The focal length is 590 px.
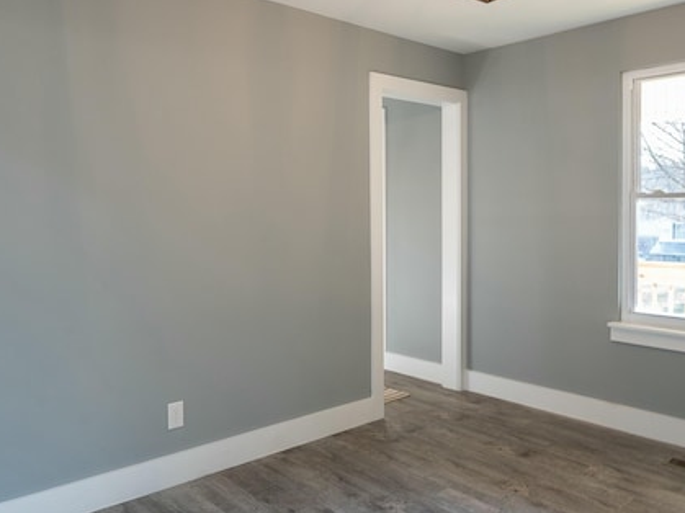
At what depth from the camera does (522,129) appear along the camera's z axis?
4.16 metres

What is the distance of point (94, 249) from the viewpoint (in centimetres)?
271

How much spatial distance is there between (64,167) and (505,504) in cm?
256

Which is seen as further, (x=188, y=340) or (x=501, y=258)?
(x=501, y=258)

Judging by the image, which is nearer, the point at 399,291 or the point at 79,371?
the point at 79,371

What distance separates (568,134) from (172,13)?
101 inches

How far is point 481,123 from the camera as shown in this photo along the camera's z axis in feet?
14.5

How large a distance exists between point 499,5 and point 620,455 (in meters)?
2.66

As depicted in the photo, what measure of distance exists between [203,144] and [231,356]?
1.15m

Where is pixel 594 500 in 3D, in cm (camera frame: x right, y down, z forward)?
(121, 118, 280)

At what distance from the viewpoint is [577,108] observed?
385 cm

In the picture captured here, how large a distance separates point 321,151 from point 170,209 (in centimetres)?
105

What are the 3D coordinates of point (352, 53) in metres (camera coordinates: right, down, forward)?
(0.06, -1.28, 3.70)

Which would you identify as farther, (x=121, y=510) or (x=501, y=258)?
(x=501, y=258)

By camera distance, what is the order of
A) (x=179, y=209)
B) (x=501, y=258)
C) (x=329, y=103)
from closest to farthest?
1. (x=179, y=209)
2. (x=329, y=103)
3. (x=501, y=258)

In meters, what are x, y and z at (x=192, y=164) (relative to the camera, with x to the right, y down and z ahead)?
(-0.77, -0.47, 3.02)

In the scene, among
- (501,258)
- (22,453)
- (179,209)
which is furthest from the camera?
(501,258)

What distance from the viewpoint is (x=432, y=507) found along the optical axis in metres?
2.76

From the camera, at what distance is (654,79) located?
354cm

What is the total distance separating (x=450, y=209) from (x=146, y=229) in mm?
2443

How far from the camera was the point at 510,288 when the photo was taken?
4.27 metres

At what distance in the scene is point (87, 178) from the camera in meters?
2.69

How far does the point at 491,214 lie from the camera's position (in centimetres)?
437
